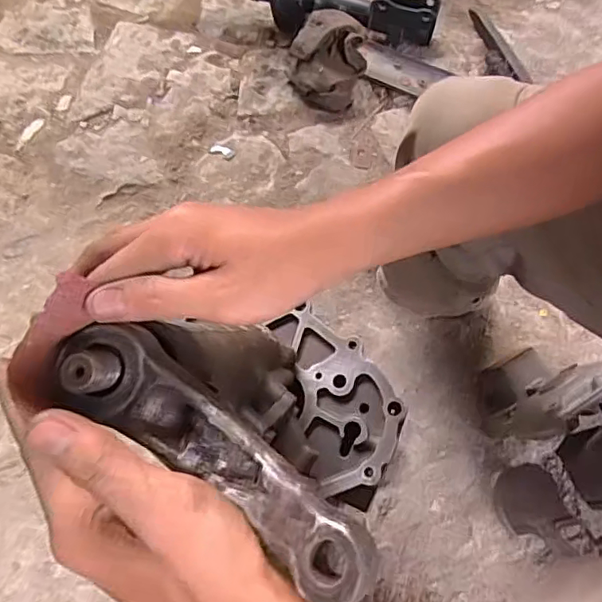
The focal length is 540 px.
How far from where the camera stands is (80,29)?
3.606 ft

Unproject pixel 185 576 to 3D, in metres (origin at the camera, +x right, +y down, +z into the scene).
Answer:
(-0.041, 0.101, 0.218)

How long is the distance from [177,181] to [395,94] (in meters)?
0.431

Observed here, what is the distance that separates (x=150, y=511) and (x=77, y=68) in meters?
1.106

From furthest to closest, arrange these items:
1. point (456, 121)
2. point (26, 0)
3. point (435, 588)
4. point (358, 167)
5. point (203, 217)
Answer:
1. point (26, 0)
2. point (358, 167)
3. point (435, 588)
4. point (456, 121)
5. point (203, 217)

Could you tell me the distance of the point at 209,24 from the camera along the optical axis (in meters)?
1.095

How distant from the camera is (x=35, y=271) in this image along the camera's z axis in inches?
36.03

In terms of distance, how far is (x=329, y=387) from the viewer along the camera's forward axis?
21.33 inches

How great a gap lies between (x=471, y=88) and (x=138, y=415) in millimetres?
297

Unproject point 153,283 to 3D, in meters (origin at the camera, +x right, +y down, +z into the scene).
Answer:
(-0.066, -0.009, 0.253)

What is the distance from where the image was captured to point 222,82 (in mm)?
1024

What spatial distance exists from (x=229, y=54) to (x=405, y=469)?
0.840 m

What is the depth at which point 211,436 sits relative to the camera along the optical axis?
26.5cm

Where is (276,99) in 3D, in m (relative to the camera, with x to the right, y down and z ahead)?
(-0.044, -0.380, 0.988)

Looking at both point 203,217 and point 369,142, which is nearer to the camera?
point 203,217

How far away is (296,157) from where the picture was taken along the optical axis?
0.937 meters

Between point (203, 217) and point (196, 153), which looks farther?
point (196, 153)

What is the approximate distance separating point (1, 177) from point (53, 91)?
202mm

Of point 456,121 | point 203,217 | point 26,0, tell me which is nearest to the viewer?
point 203,217

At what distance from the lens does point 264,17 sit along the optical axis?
109.1 centimetres

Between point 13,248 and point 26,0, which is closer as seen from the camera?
point 13,248

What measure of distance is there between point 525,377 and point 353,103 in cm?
57.6

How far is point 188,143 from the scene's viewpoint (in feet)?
3.236
